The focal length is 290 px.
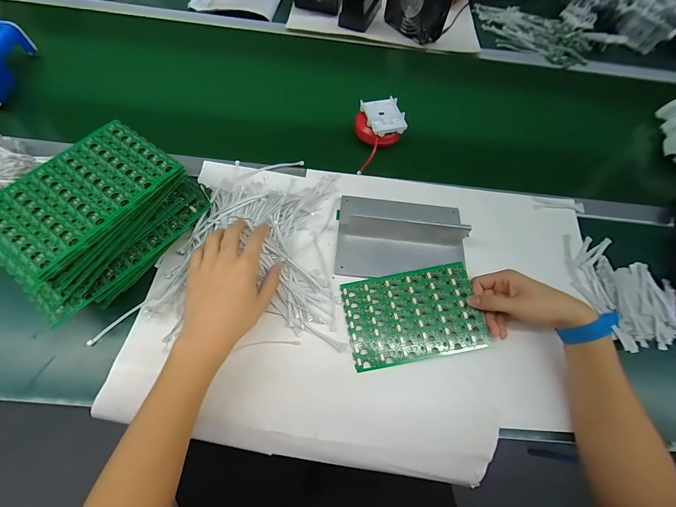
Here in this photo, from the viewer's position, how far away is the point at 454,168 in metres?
1.046

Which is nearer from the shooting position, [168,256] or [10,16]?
[168,256]

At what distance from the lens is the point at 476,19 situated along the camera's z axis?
2.706 feet

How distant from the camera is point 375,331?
400 millimetres

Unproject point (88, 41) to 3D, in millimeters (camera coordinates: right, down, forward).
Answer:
(-695, -590, 816)

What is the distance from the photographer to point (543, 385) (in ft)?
1.244

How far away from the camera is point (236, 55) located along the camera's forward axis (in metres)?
0.851

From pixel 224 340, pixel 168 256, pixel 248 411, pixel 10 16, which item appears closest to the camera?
pixel 224 340

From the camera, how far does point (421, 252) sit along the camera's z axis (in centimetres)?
44.5

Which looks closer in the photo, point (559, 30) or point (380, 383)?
point (380, 383)

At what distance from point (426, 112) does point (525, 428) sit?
96.0cm

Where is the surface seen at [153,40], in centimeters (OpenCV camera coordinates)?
(-52.4, -60.5, 83.4)

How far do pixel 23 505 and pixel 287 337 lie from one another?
5.353 feet

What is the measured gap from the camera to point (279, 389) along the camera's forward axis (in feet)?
1.216

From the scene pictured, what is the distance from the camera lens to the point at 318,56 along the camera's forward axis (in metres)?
0.826

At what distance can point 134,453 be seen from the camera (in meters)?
0.280

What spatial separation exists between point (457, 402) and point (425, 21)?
2.702 feet

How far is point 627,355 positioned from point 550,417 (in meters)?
0.167

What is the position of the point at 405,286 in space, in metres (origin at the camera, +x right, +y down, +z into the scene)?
(0.097, 0.047, 0.422)

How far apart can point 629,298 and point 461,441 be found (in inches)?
13.49

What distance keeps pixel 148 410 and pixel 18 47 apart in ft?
2.442

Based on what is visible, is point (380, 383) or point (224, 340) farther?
point (380, 383)

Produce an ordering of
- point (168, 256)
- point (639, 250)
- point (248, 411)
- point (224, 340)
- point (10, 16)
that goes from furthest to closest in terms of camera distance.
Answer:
point (10, 16)
point (639, 250)
point (168, 256)
point (248, 411)
point (224, 340)
